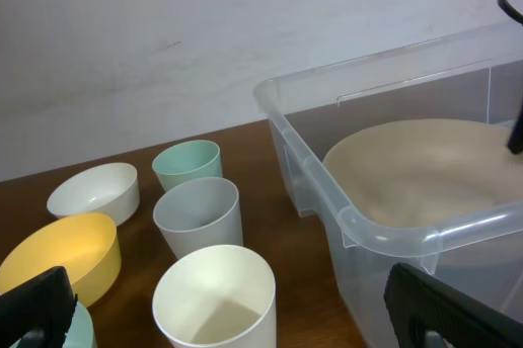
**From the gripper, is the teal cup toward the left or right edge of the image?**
Left.

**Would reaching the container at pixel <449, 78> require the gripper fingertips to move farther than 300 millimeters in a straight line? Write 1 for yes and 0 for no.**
1

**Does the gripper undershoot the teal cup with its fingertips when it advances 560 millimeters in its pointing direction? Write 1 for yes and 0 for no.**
0

